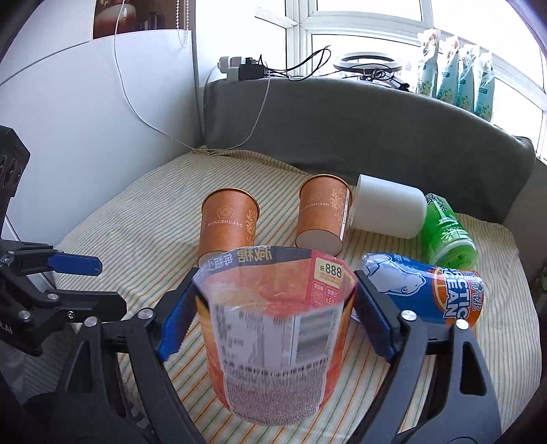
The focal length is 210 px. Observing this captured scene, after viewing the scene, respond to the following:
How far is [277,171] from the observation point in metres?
0.424

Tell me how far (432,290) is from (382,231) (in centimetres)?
13.1

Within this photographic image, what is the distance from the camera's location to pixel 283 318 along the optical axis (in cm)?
6.7

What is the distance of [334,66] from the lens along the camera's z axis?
553 mm

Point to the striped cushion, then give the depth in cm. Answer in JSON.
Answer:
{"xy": [143, 211], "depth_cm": 32.2}

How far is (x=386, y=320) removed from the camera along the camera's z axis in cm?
6.5

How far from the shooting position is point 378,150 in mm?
364

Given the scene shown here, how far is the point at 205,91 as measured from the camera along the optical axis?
491mm

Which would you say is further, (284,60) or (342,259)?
(284,60)

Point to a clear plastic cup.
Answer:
(273, 338)

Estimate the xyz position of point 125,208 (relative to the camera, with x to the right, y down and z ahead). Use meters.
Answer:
(-0.289, -0.013, 0.330)

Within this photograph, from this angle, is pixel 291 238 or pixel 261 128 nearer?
pixel 291 238

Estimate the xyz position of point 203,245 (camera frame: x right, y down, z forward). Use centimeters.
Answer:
(-6.7, 2.8, 18.8)

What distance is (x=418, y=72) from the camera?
0.365 metres

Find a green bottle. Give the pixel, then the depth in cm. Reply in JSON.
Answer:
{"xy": [446, 232], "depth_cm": 18.0}

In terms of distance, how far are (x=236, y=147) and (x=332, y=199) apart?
1.231 ft

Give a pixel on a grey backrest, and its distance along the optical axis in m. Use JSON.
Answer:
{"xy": [359, 119], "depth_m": 0.354}

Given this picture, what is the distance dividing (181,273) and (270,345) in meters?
0.188

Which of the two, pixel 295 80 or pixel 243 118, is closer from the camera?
pixel 295 80

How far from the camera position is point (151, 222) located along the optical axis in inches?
11.62

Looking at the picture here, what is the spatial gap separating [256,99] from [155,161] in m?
0.315
